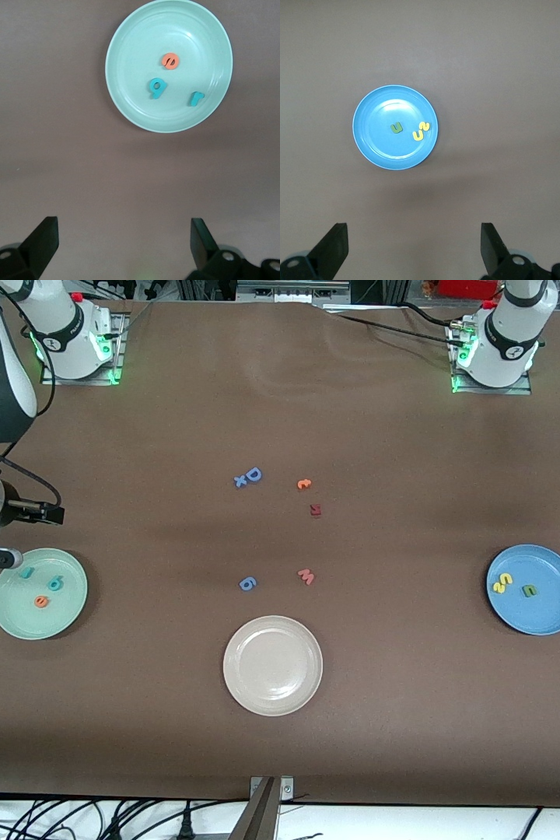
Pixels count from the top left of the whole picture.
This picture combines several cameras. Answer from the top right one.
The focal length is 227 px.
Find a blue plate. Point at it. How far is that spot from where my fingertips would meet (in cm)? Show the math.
Where the fingertips would meet: pixel (415, 227), depth ≈ 16.4 cm
Blue plate: pixel (378, 146), depth ≈ 54.6 cm
Ahead = object depth - fingertip depth = 54.6 - 16.4 = 38.2 cm
Right of the fingertips ≈ -11.3 cm
Down from the fingertips ≈ -5.4 cm
Straight-line distance = √(ahead² + right² + down²) = √(38.2² + (-11.3)² + (-5.4)²) = 40.2 cm
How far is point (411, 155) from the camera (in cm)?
54.6
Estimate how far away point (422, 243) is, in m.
0.59
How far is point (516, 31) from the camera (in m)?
0.52
